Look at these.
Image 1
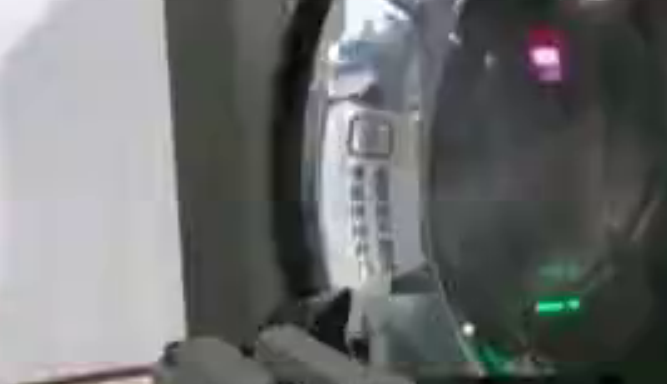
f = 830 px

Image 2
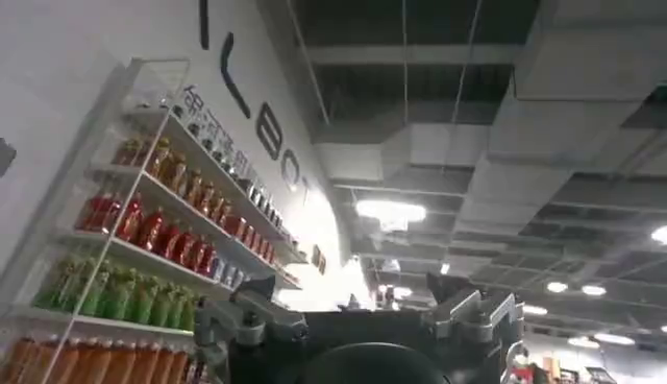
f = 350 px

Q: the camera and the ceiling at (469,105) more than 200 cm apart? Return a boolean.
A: true
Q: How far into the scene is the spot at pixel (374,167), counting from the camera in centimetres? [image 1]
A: 52.0
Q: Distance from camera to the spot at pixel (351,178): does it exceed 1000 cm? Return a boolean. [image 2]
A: false
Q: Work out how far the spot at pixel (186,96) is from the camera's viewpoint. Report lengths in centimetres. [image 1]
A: 54.0
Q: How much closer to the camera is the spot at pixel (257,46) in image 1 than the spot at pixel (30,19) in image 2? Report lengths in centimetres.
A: 88.2
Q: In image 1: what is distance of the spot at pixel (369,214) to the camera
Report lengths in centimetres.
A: 52.3
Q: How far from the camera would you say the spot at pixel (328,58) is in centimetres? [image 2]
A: 408.9
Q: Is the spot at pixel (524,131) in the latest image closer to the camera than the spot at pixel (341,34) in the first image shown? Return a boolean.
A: false
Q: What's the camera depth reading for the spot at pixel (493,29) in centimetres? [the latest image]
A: 352.5
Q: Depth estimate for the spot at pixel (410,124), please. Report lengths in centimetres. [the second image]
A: 491.7
